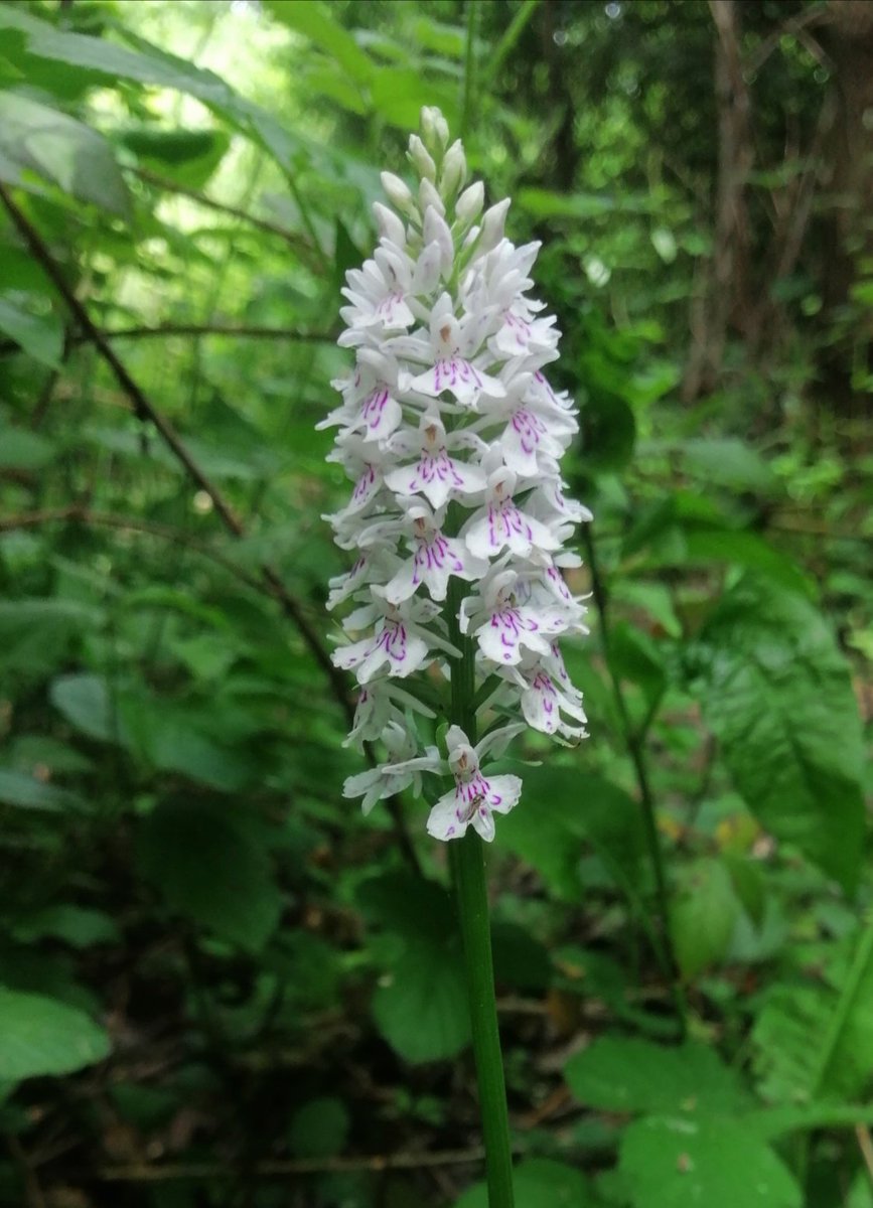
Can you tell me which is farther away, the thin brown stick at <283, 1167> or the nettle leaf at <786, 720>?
the thin brown stick
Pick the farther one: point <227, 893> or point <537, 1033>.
point <537, 1033>
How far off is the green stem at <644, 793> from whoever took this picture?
10.3 inches
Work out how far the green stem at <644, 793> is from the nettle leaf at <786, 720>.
1.4 inches
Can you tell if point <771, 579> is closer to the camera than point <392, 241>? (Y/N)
N
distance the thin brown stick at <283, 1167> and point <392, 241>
7.7 inches
